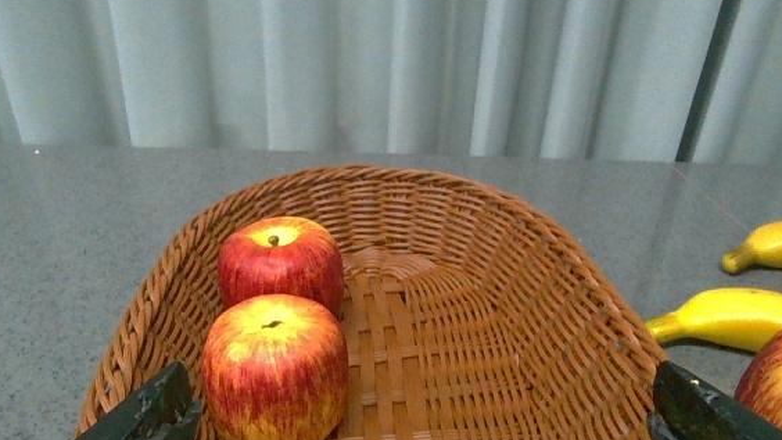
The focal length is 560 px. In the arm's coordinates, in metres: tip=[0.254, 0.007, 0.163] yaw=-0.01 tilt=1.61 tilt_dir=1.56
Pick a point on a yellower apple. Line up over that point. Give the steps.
Yellower apple: at (276, 375)
Spot straight below the gripper: below the picture
Offset right in the picture ≈ -0.043 m
Offset up in the picture ≈ 0.097 m
Picture right, in the arm's axes = (cos(yaw), sin(yaw)) = (cos(-0.01), sin(-0.01)) = (1.000, -0.010)
Picture up, in the arm's axes = (-sin(yaw), cos(yaw)) = (0.010, 1.000)
Move = offset right × picture right + offset up × picture up = -0.043 × (1.000, -0.010) + 0.097 × (0.010, 1.000) = (-0.042, 0.097) m
Goal = tip + move = (0.254, 0.007) + (-0.042, 0.097) = (0.212, 0.104) m
Distance to move = √((-0.042)² + 0.097²) = 0.106 m
Already lined up (within 0.02 m)? 0.106 ≥ 0.02, so no
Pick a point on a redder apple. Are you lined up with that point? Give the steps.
Redder apple: at (282, 264)
Spot straight below the gripper: below the picture
Offset right in the picture ≈ -0.050 m
Offset up in the picture ≈ 0.173 m
Picture right, in the arm's axes = (cos(yaw), sin(yaw)) = (cos(-0.01), sin(-0.01)) = (1.000, -0.010)
Picture up, in the arm's axes = (-sin(yaw), cos(yaw)) = (0.010, 1.000)
Move = offset right × picture right + offset up × picture up = -0.050 × (1.000, -0.010) + 0.173 × (0.010, 1.000) = (-0.048, 0.173) m
Goal = tip + move = (0.254, 0.007) + (-0.048, 0.173) = (0.206, 0.180) m
Distance to move = √((-0.048)² + 0.173²) = 0.180 m
Lined up (within 0.02 m)? 0.180 ≥ 0.02, so no
